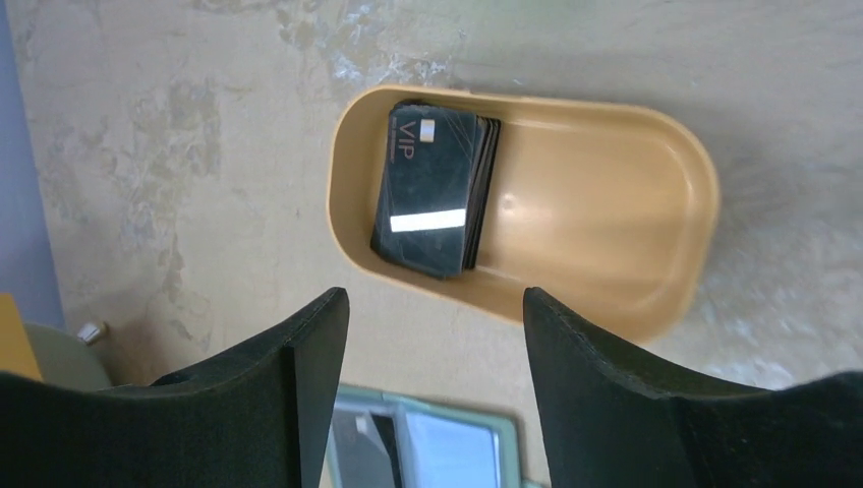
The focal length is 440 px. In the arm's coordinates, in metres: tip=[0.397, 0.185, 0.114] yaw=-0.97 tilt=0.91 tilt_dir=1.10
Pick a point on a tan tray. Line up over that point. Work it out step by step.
Tan tray: at (603, 207)
Where the gripper would land: (536, 258)
Gap right in the picture ≈ 0.034 m
Gap up in the picture ≈ 0.028 m
Picture right, in the arm's axes = (cos(yaw), sin(yaw)) = (cos(-0.97), sin(-0.97)) = (0.565, -0.825)
Picture up, in the arm's axes = (-sin(yaw), cos(yaw)) = (0.825, 0.565)
Move = gap right × picture right + gap up × picture up = 0.034 × (0.565, -0.825) + 0.028 × (0.825, 0.565) = (0.042, -0.012) m
New position = tip + move = (0.397, 0.185) + (0.042, -0.012) = (0.439, 0.173) m
Distance to move = √(0.042² + (-0.012)²) = 0.044 m
Lined up before the move (within 0.02 m)? 0.044 ≥ 0.02, so no
